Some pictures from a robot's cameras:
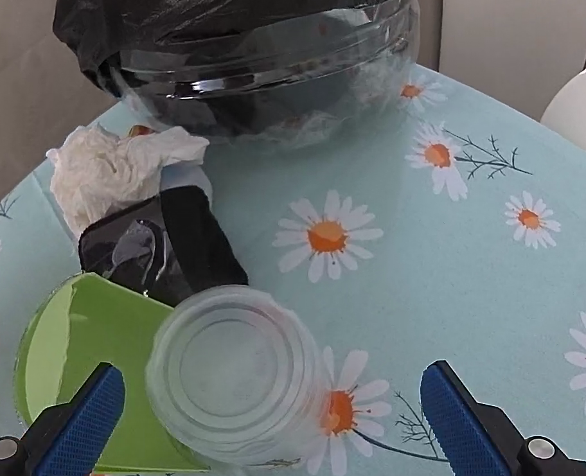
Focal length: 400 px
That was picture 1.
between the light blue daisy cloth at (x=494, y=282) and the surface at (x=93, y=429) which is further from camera light blue daisy cloth at (x=494, y=282)
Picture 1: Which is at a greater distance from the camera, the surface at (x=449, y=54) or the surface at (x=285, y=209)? surface at (x=449, y=54)
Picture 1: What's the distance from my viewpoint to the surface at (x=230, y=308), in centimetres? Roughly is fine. 13
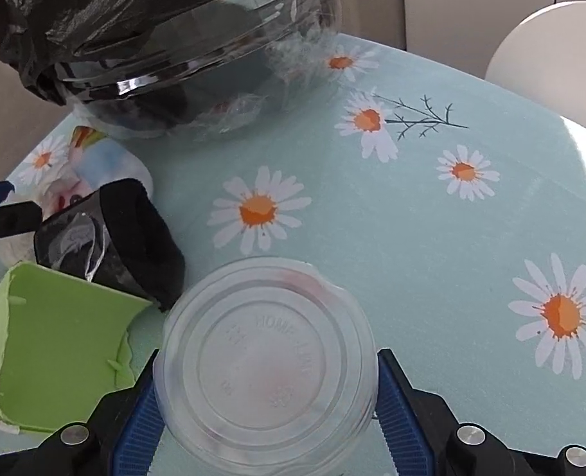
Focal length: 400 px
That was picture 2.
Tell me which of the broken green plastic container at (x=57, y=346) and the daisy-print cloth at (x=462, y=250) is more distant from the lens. daisy-print cloth
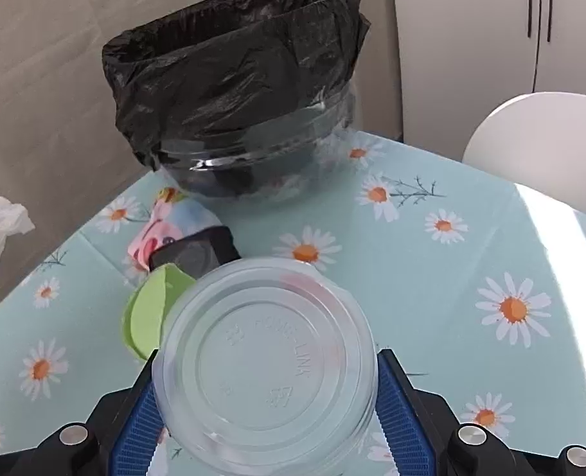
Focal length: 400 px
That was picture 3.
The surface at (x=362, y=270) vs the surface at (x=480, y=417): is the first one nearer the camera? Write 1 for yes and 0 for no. 0
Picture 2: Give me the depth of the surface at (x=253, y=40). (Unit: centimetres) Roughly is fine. 20
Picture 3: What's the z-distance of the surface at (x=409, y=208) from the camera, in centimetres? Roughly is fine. 36
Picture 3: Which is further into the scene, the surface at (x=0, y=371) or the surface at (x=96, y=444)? surface at (x=0, y=371)
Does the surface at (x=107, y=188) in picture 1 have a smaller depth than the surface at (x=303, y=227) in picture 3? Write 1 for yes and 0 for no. 1
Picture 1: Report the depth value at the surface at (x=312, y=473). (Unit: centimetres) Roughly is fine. 16
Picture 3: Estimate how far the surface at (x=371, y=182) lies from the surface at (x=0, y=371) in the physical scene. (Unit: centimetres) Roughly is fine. 43
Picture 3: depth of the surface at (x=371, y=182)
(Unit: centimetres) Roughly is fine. 40
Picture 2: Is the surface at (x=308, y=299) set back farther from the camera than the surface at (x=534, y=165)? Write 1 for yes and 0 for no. 0
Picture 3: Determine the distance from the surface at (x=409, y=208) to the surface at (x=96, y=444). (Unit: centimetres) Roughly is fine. 34
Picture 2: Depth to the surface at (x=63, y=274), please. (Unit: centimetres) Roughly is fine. 15
